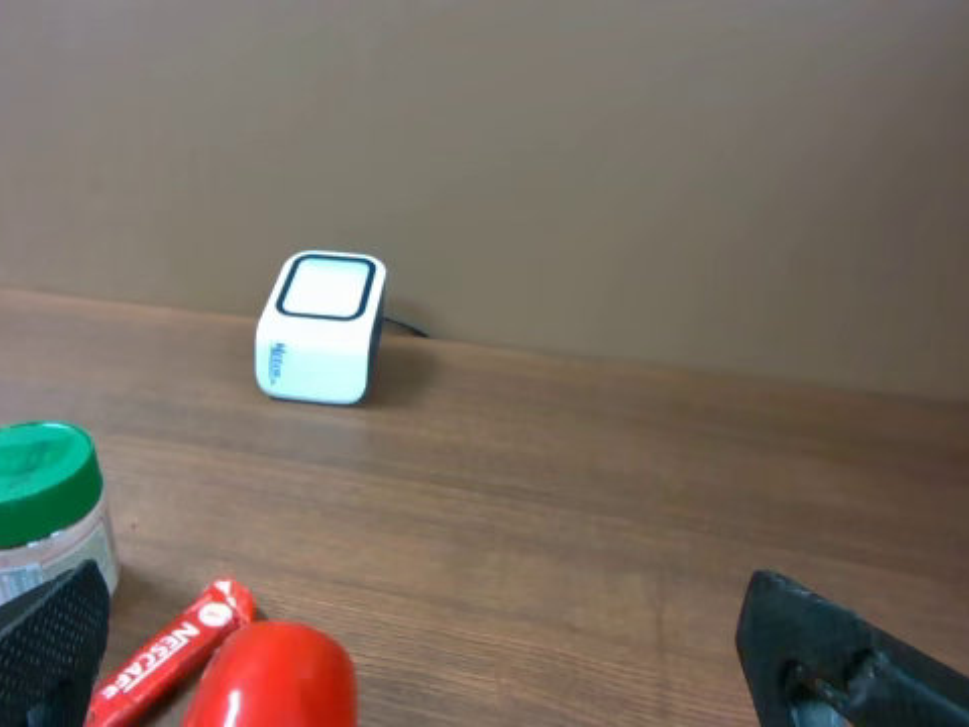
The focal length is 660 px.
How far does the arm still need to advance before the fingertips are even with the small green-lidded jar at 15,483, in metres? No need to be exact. 0.16 m
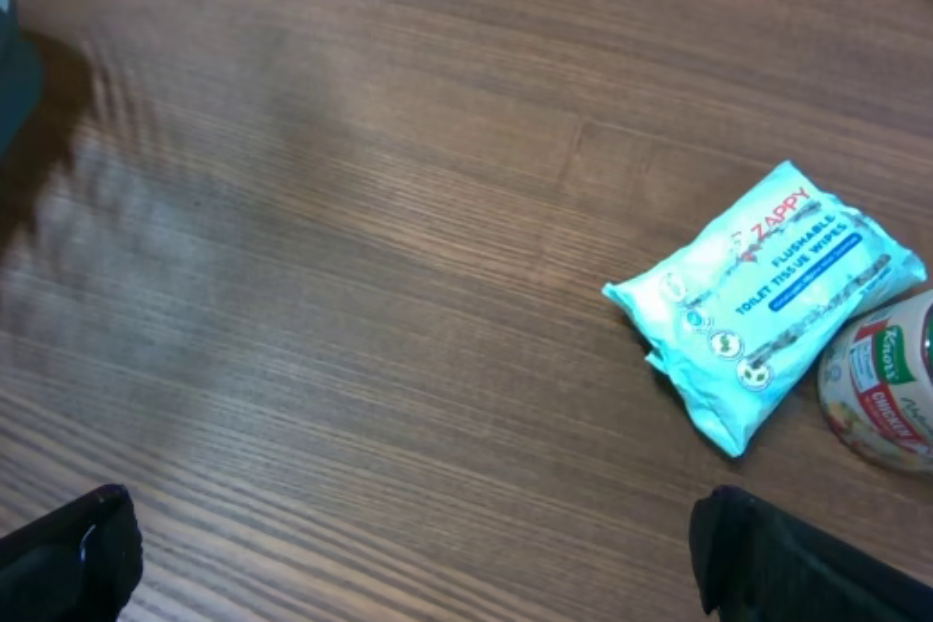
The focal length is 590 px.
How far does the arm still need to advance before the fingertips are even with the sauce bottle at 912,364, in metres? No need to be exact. 0.11 m
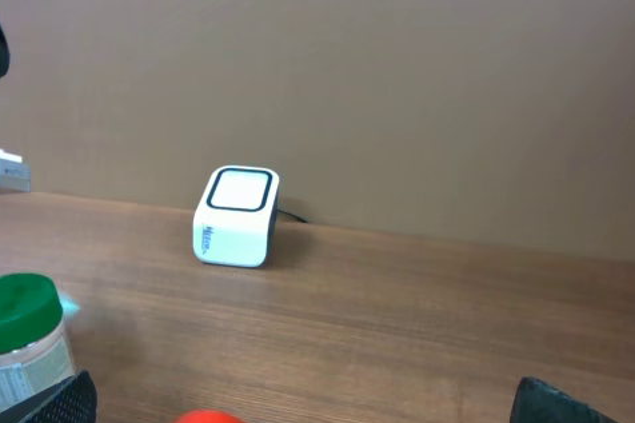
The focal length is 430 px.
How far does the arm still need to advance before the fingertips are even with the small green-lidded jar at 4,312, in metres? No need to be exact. 0.16 m
